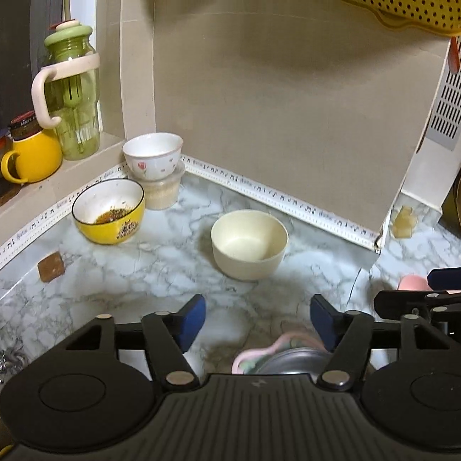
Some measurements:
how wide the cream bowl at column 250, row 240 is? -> approximately 11.1 centimeters
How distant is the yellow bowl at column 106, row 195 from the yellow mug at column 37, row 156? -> approximately 15.9 centimeters
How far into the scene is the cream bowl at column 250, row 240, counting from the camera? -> approximately 44.3 centimeters
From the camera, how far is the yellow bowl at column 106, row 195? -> approximately 43.0 centimeters
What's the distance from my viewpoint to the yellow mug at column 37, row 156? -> approximately 29.6 centimeters
